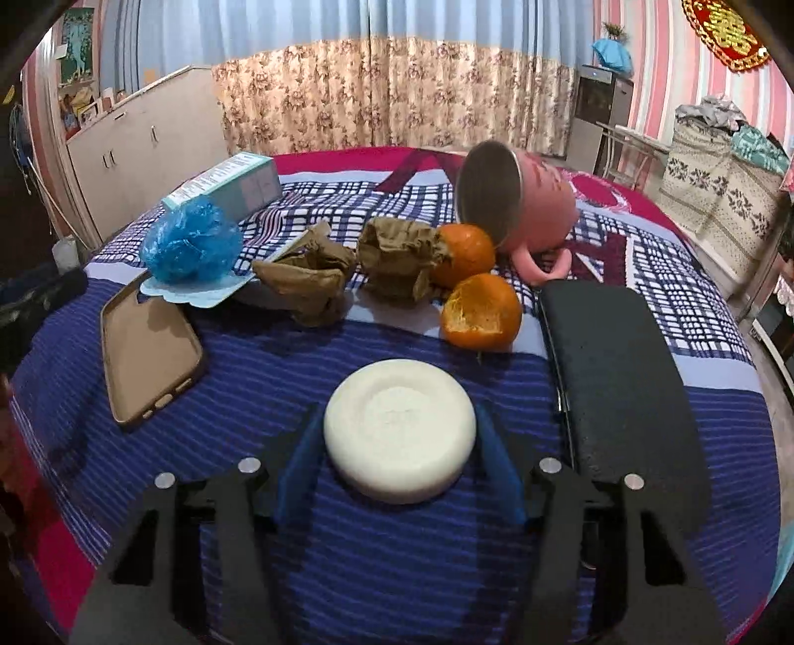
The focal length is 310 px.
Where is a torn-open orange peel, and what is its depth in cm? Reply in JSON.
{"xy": [481, 312], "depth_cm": 14.0}
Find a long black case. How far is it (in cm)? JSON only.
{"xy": [616, 372], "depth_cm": 11.7}
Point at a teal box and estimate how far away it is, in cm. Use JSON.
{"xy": [223, 186], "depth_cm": 21.6}
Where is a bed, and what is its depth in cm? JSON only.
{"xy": [397, 570], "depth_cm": 8.3}
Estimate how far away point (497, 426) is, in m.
0.10
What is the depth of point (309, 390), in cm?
13.7
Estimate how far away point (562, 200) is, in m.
0.17
